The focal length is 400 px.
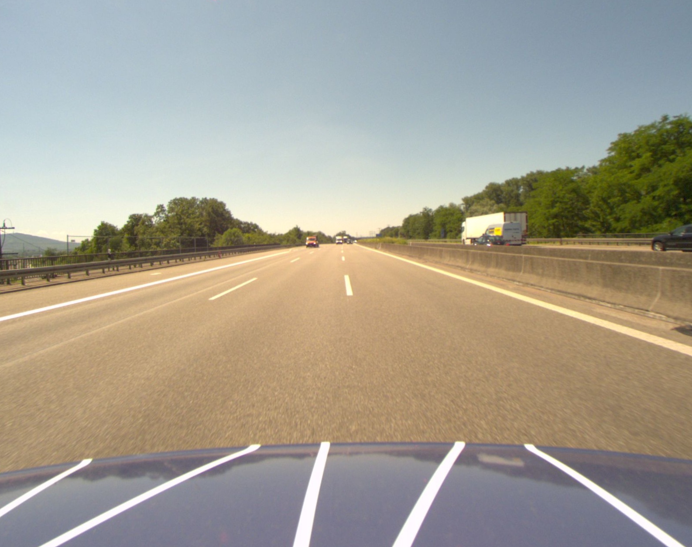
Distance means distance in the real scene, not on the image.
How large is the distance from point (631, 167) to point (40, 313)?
57717 mm

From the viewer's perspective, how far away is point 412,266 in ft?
70.5

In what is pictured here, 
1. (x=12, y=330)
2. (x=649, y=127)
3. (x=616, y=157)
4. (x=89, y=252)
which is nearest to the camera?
(x=12, y=330)

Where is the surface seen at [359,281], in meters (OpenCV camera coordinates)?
(0.44, 0.26, 15.22)

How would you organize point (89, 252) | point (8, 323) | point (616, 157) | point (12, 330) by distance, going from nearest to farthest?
1. point (12, 330)
2. point (8, 323)
3. point (89, 252)
4. point (616, 157)

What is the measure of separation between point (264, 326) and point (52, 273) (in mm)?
13205

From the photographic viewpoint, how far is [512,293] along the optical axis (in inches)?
439

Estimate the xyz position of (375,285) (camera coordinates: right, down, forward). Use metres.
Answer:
(0.95, 0.37, 13.95)

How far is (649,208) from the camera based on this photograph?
42378mm

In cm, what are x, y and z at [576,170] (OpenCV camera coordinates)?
(3180, -1455, 5627)

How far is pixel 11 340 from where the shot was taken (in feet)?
23.1

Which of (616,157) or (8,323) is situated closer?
(8,323)

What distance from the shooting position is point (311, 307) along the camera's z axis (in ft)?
31.9

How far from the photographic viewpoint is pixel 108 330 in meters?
7.71

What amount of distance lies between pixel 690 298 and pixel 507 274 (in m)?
6.75

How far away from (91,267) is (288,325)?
15466 mm

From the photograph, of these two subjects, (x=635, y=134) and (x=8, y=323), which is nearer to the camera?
(x=8, y=323)

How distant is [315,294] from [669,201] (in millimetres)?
44216

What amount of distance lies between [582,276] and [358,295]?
18.0 feet

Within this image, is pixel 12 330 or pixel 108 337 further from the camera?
pixel 12 330

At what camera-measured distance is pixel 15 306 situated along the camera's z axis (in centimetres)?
1082

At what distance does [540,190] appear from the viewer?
60982 mm

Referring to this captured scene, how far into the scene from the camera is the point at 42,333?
7478 mm
